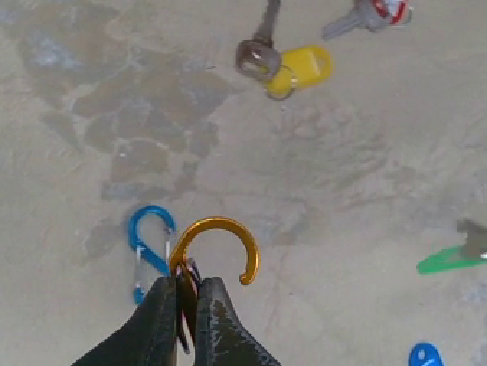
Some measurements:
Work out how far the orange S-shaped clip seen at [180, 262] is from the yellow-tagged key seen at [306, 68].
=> 19.9 cm
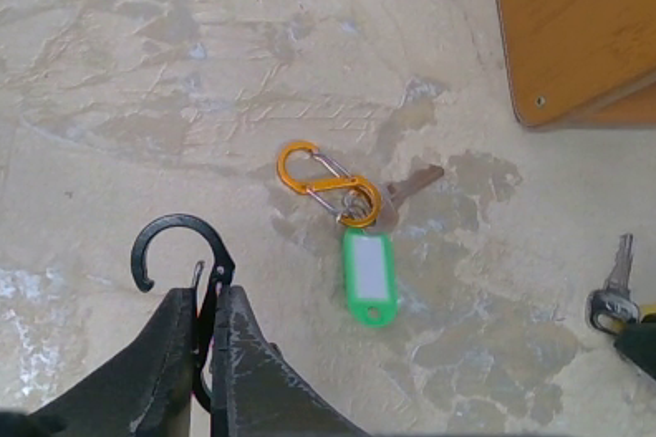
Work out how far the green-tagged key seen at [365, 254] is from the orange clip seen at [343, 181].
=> 3.4 cm
